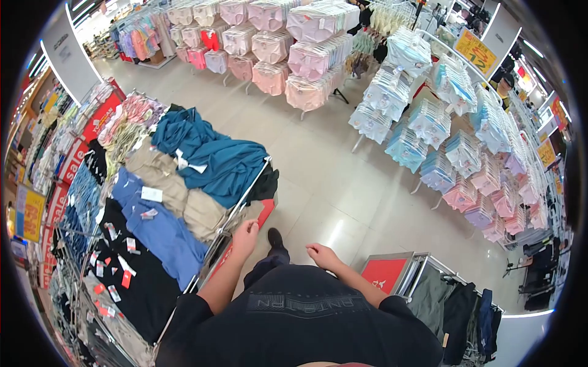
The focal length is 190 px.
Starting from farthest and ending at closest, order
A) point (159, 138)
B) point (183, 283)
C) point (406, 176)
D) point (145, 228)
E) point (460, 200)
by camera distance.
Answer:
point (406, 176), point (460, 200), point (159, 138), point (145, 228), point (183, 283)

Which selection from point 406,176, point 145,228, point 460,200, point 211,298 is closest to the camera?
point 211,298

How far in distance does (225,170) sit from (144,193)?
0.426 m

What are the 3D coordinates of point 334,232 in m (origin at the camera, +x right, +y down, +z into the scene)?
(0.359, 0.418, 1.603)

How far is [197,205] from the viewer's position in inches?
29.92

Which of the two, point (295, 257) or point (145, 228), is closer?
point (145, 228)

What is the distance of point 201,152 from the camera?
74.7 cm

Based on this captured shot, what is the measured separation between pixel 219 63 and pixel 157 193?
1837mm

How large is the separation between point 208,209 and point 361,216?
1351mm

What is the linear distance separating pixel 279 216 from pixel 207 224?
98.0cm

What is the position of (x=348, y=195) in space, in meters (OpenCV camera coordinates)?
(0.520, 0.099, 1.742)

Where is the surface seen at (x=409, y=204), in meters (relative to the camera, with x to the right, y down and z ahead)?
(1.235, 0.206, 1.721)

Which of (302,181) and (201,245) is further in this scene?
(302,181)

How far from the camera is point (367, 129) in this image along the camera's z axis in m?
1.455

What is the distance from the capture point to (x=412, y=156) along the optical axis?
1.307m

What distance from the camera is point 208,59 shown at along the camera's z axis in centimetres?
171.9

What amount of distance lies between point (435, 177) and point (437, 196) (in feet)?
2.186

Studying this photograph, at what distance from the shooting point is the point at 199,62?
1.845 meters

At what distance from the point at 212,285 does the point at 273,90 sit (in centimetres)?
179.8

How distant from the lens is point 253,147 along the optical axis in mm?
831

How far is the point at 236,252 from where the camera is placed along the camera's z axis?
50.1cm

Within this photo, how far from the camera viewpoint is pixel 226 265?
0.463 meters

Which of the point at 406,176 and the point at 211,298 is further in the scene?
the point at 406,176
